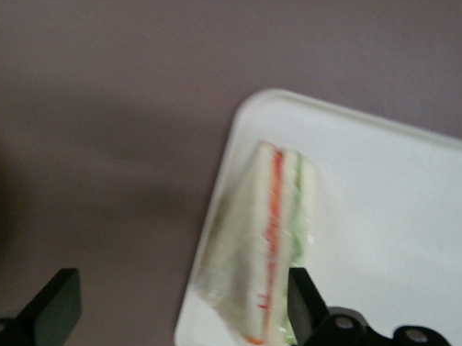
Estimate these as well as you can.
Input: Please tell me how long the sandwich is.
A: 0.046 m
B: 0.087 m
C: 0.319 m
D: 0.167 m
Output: D
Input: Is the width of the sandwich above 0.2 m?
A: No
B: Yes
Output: A
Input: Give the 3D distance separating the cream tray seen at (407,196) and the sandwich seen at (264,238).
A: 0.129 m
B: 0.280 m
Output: A
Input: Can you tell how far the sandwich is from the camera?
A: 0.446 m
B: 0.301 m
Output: B
